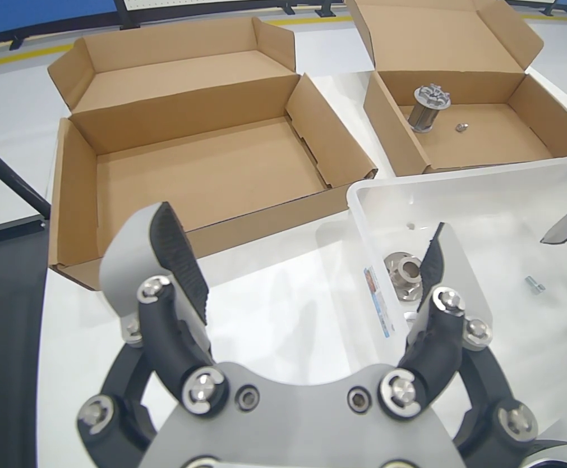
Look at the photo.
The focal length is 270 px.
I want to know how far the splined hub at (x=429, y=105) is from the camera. 38.7 centimeters
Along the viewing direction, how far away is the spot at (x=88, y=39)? 41.9 centimeters
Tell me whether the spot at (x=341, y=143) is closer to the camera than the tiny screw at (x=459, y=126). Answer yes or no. yes
